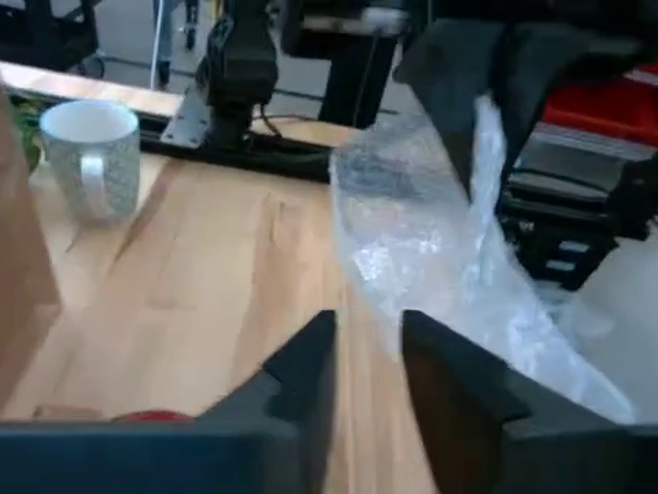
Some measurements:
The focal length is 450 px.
Q1. Give the true size of the mug near (x=89, y=128) along its longest axis.
A1. about 4.7 inches

Q2. the depth at the handle near (x=93, y=166)?
A2. about 15.7 inches

